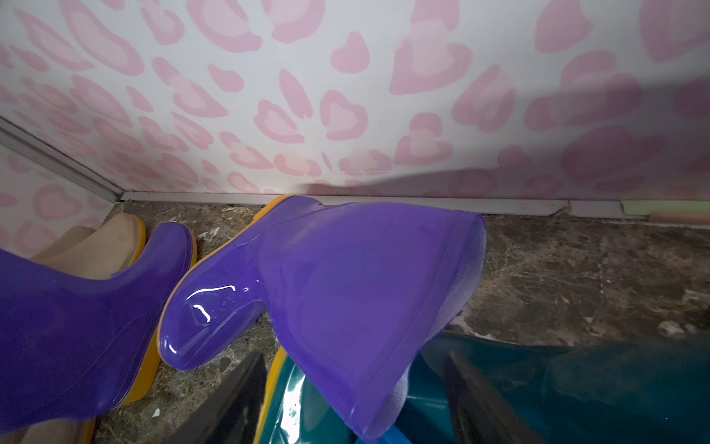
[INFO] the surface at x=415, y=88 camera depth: 23.5 centimetres
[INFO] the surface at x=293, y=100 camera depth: 27.5 centimetres
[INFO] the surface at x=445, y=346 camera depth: 22.3 centimetres
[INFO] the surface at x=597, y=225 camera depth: 27.0 centimetres
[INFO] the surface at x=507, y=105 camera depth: 22.9 centimetres
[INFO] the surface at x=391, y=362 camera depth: 14.3 centimetres
